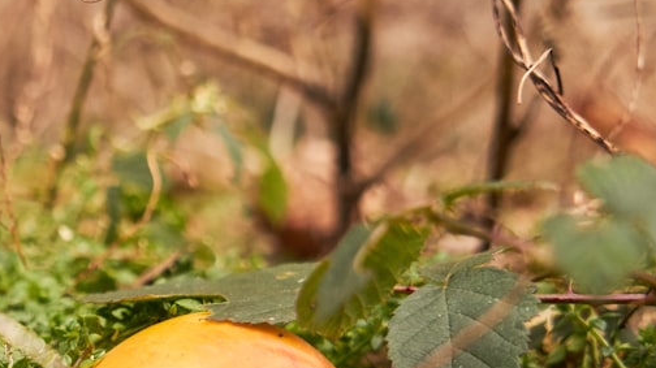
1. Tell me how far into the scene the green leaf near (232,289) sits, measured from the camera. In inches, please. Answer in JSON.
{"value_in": 14.3}
